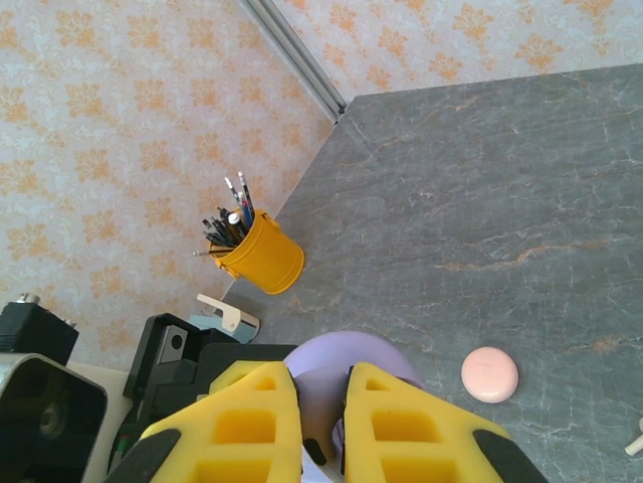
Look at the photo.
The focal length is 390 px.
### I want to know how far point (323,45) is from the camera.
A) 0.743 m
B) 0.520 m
A

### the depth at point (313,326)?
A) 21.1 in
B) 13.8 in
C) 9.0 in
A

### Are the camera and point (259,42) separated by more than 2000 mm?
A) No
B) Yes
A

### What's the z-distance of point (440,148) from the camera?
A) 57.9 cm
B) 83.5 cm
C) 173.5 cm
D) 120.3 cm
A

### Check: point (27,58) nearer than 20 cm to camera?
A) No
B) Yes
A

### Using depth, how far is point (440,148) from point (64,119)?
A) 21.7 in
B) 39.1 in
A

